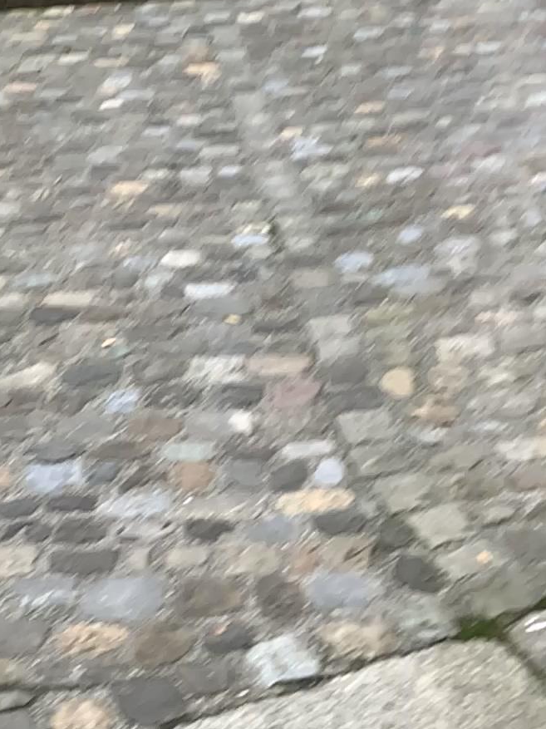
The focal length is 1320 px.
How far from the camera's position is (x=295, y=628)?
180 cm

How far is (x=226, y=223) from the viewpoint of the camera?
124 inches

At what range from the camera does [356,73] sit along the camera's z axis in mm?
4238

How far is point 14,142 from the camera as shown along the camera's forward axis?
3815 mm

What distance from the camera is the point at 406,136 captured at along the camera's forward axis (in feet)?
11.9

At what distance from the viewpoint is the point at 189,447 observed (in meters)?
2.25

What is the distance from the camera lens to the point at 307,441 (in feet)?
7.37

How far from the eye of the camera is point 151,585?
6.25 feet

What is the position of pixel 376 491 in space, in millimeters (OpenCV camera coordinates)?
(164, 202, 2099)

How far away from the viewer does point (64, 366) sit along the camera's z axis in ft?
8.29
